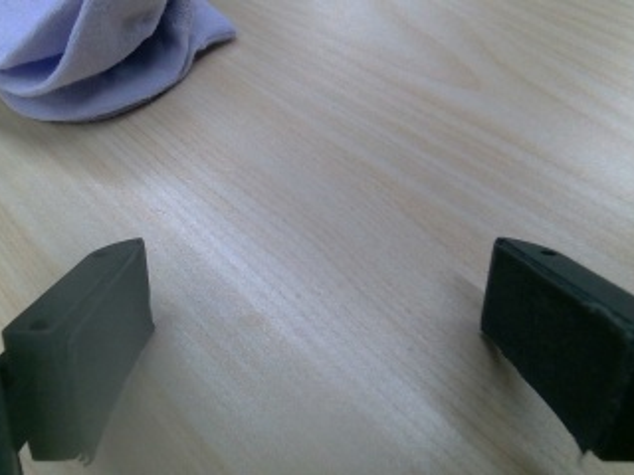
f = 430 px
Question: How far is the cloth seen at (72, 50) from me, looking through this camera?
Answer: Somewhere near 102 millimetres.

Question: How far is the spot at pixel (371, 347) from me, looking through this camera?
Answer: Somewhere near 101 millimetres.

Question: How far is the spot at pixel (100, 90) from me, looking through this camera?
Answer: Somewhere near 124 millimetres.

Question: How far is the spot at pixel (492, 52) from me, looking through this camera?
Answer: Somewhere near 154 millimetres.

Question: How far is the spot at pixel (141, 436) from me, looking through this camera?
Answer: Somewhere near 88 millimetres.

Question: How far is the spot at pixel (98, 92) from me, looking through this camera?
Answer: Somewhere near 123 millimetres.

